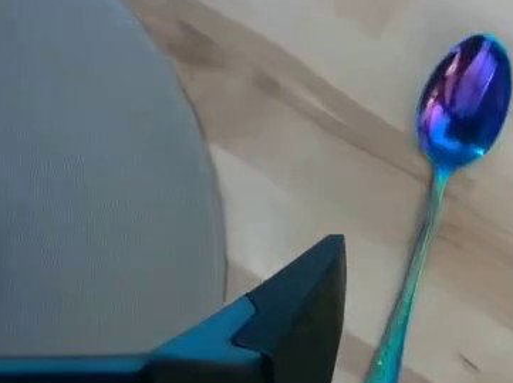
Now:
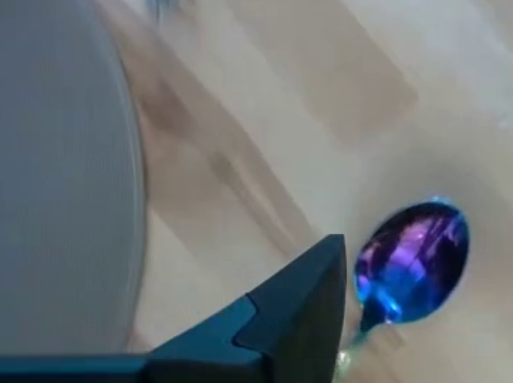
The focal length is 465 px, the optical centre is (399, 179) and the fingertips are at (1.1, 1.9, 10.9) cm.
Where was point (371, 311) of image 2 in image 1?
[439, 163]
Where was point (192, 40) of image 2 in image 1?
out of view
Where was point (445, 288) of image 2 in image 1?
[499, 119]
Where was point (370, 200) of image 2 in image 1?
[405, 69]
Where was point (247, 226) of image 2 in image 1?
[306, 128]
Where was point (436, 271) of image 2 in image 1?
[487, 105]
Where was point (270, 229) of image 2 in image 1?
[327, 123]
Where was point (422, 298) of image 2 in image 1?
[481, 134]
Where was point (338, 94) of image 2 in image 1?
out of view
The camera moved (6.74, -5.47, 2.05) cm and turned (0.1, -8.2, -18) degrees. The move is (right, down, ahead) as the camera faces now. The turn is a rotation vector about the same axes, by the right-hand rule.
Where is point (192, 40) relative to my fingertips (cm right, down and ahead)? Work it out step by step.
In image 1: out of view, so can't triangulate
Estimated depth ~ 21.8 cm
Right of the camera = (x - centre x) * depth / focal length = (192 - 399) * 21.8 / 465 = -9.7 cm
Down from the camera = (y - centre y) * depth / focal length = (40 - 179) * 21.8 / 465 = -6.5 cm
Offset = (right, down, depth) - fingertips = (-9.7, -6.5, 21.8) - (1.1, 1.9, 10.9) = (-10.8, -8.4, 10.9) cm
Is that point where the fingertips would close? no
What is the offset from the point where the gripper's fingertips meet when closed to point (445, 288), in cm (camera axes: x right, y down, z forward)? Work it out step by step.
In image 1: (499, 119)
Lens distortion: small
With the camera's turn undone = (499, 119) rotated by (-0.1, 8.2, 18) degrees = (585, 163)
Shift in x = 585 - 445 = 140 px
Pixels from centre = 585 - 399 = 186 px
Depth = (focal length * move right - pixels from centre * move ahead) / shift = (465 * 6.74 - 186 * 2.05) / 140 = (3134.1 - 381.3) / 140 = 2752.8 / 140 = 19.7 cm
Right of the camera = (x - centre x) * depth / focal length = (445 - 399) * 19.7 / 465 = 1.9 cm
Down from the camera = (y - centre y) * depth / focal length = (288 - 179) * 19.7 / 465 = 4.6 cm
Offset = (right, down, depth) - fingertips = (1.9, 4.6, 19.7) - (1.1, 1.9, 10.9) = (0.8, 2.7, 8.8) cm
Is that point where the fingertips would close? no
